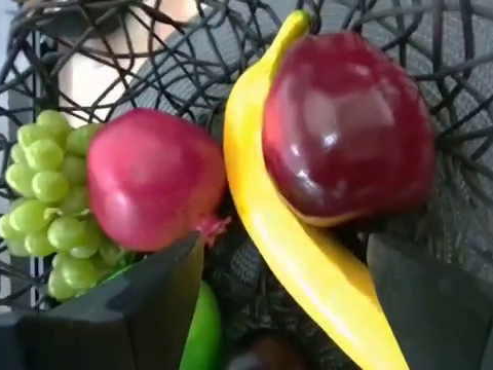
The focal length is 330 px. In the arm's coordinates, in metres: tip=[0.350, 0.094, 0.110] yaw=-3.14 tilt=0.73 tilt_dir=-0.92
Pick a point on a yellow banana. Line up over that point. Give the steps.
Yellow banana: pixel (320, 272)
Spot straight below the gripper: (331, 250)
Gap right in the image: about -0.005 m
Gap up in the image: about -0.010 m
Image right, in the arm's axes = (cos(yaw), sin(yaw)) = (cos(-3.14), sin(-3.14)) = (-1.000, -0.002)
Image up, in the arm's axes = (-sin(yaw), cos(yaw)) = (0.002, -1.000)
Move = gap right * image right + gap up * image up = -0.005 * (-1.000, -0.002) + (-0.010) * (0.002, -1.000) = (0.005, 0.010) m
Target = tip + move = (0.350, 0.094) + (0.005, 0.010) = (0.355, 0.104) m
Distance to move = sqrt(0.005^2 + 0.010^2) = 0.011 m
Already lined up (within 0.02 m)? 0.011 < 0.02, so yes
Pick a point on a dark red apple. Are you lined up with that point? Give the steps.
Dark red apple: pixel (348, 138)
Spot straight below the gripper: (331, 250)
Gap right in the image: about 0.018 m
Gap up in the image: about 0.040 m
Image right, in the arm's axes = (cos(yaw), sin(yaw)) = (cos(-3.14), sin(-3.14)) = (-1.000, -0.002)
Image up, in the arm's axes = (-sin(yaw), cos(yaw)) = (0.002, -1.000)
Move = gap right * image right + gap up * image up = 0.018 * (-1.000, -0.002) + 0.040 * (0.002, -1.000) = (-0.018, -0.040) m
Target = tip + move = (0.350, 0.094) + (-0.018, -0.040) = (0.332, 0.054) m
Distance to move = sqrt((-0.018)^2 + (-0.040)^2) = 0.044 m
Lined up (within 0.02 m)? 0.044 >= 0.02, so no
